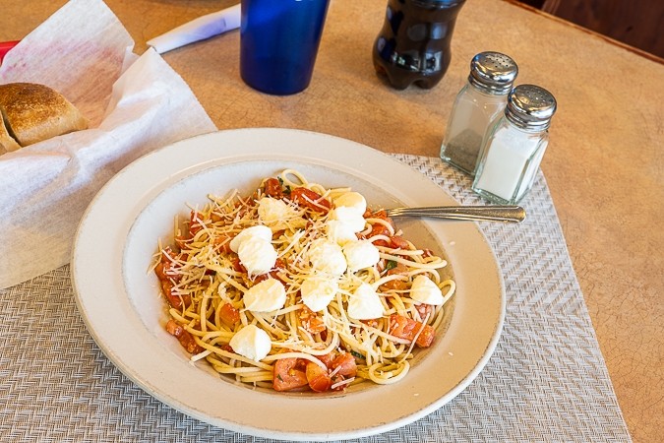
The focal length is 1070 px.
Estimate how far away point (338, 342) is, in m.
0.701
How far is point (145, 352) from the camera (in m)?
0.641
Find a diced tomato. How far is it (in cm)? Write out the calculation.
Pixel: (411, 330)
Edges: (390, 321), (433, 339)
Apparent size = √((433 - 390)² + (339 - 321)²) = 47 px
Real size ≈ 3.1 cm
Depth = focal length · real size / apparent size = 1070 · 3.1 / 47 = 70.6 cm
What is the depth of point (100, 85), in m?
0.887
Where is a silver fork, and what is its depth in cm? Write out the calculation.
Pixel: (464, 213)
Edges: (386, 210), (524, 214)
Apparent size = √((524 - 386)² + (214 - 210)²) = 138 px
Real size ≈ 10.1 cm
Depth = focal length · real size / apparent size = 1070 · 10.1 / 138 = 78.3 cm
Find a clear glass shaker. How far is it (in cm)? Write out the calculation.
Pixel: (477, 108)
Edges: (452, 164), (501, 53)
Apparent size = √((501 - 452)² + (164 - 53)²) = 121 px
Real size ≈ 9.8 cm
Depth = focal length · real size / apparent size = 1070 · 9.8 / 121 = 86.7 cm
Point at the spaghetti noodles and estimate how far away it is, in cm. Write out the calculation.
Pixel: (299, 287)
Edges: (154, 267), (441, 308)
Apparent size = √((441 - 154)² + (308 - 267)²) = 290 px
Real size ≈ 19.3 cm
Depth = focal length · real size / apparent size = 1070 · 19.3 / 290 = 71.2 cm
